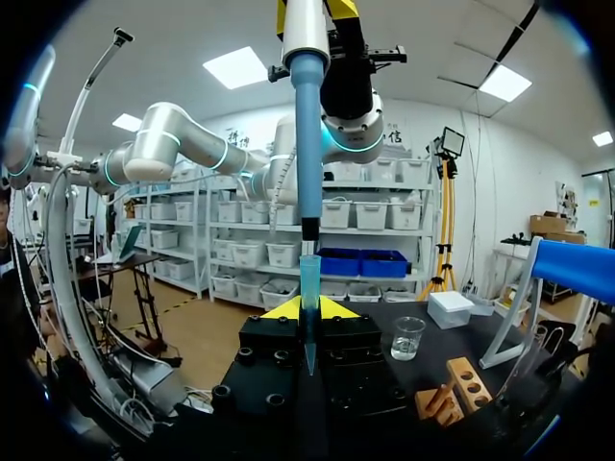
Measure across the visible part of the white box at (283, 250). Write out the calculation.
Real size ≈ 24.1 cm
Edges: (283, 242), (283, 266)
Apparent size = 266 - 242 = 24 px
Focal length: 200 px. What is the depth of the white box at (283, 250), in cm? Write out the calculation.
Depth = focal length × real size / apparent size = 200 × 24.1 / 24 = 200.8 cm
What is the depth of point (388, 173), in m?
1.716
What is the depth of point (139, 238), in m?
2.613
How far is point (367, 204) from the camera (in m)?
1.648
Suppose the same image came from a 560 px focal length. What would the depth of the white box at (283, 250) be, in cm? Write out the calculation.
Depth = focal length × real size / apparent size = 560 × 24.1 / 24 = 562.3 cm
